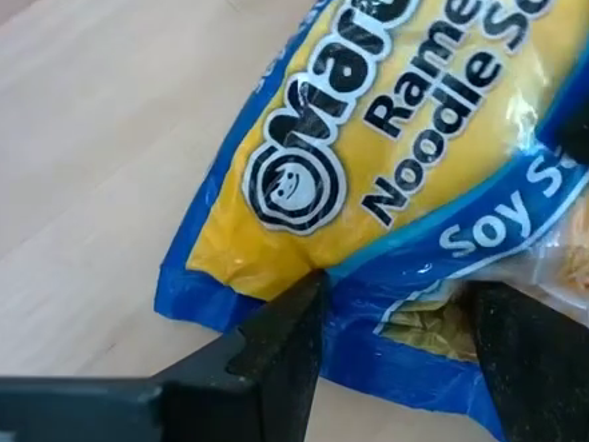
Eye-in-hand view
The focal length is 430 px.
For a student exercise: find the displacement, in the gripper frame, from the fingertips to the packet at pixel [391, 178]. 0.3 cm left, 3.3 cm up, 1.3 cm back
